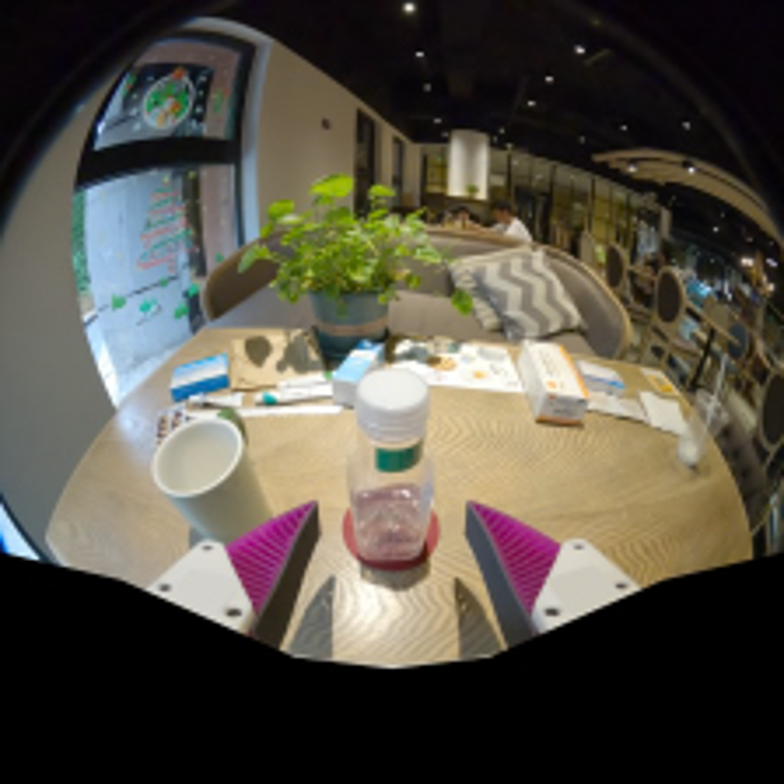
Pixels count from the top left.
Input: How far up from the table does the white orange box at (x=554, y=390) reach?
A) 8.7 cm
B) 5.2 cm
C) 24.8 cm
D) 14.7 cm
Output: B
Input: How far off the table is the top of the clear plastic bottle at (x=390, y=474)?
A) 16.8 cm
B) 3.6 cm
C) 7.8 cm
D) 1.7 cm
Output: A
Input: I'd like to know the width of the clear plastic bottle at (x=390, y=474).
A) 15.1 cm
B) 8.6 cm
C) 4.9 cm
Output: C
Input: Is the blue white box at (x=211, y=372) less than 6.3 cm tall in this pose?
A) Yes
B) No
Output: A
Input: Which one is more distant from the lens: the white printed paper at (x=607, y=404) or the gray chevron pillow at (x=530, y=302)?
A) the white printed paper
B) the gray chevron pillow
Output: B
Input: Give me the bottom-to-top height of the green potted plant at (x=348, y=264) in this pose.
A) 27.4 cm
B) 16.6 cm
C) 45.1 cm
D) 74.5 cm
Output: A
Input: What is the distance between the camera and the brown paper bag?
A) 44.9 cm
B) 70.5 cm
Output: A
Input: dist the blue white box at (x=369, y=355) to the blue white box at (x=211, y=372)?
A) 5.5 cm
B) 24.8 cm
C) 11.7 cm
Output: B
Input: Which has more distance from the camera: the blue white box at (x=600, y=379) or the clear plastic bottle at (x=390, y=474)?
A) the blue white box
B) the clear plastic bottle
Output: A
